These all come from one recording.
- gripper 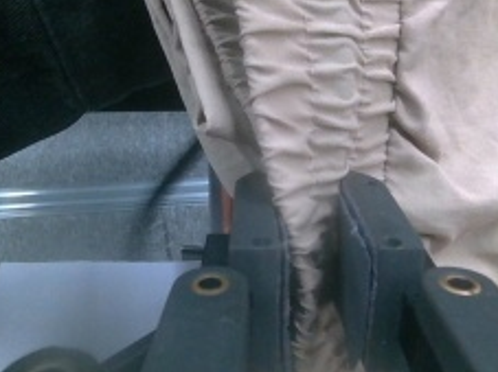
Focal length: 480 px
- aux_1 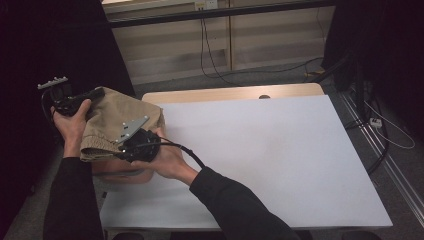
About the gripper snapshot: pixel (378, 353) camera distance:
7.7 cm
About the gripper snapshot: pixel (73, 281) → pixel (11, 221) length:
97.2 cm
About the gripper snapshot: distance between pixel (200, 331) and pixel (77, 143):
134.6 cm
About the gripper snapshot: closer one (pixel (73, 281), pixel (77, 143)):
pixel (73, 281)
